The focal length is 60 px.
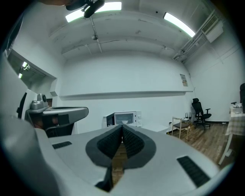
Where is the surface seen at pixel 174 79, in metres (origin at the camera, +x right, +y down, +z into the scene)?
(1.798, -0.637, 1.586)

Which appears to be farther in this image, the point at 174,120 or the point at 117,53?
the point at 117,53

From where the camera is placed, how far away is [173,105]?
157.5 cm

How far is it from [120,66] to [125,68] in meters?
0.142

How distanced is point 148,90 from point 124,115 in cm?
104.2

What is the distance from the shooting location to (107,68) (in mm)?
1532

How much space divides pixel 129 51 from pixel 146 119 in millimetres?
2246

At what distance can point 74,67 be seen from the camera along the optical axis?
1504mm

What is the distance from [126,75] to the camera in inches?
59.73

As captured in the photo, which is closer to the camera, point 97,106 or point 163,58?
point 97,106

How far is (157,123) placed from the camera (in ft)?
4.823

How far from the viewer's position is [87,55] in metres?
1.595

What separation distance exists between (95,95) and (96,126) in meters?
0.871

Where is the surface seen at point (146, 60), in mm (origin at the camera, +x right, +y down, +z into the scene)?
(797, -1224, 1645)

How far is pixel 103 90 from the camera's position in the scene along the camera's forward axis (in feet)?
4.652

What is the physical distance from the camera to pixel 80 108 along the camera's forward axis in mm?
120
